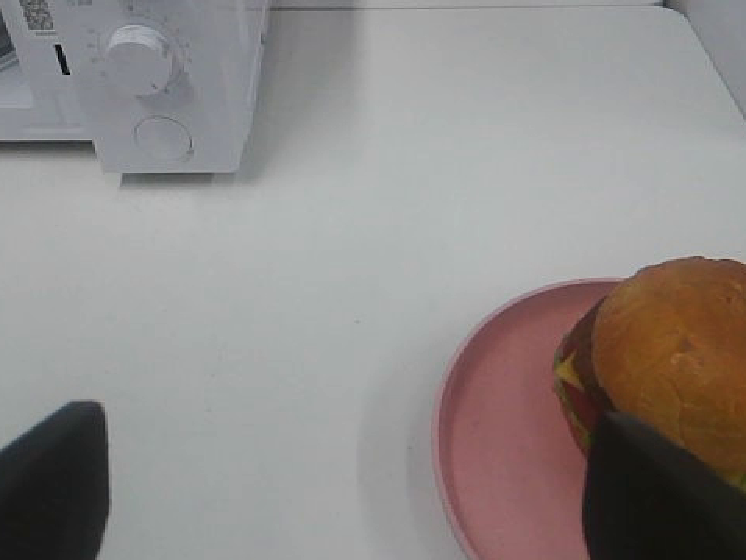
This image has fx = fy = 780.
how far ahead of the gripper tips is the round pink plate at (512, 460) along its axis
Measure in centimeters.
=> 21.5 centimeters.
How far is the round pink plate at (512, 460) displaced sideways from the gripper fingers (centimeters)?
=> Right by 8.0 centimeters.
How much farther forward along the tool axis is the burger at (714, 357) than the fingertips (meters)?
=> 0.159 meters.
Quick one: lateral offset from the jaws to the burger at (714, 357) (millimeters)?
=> Right by 138 millimeters.
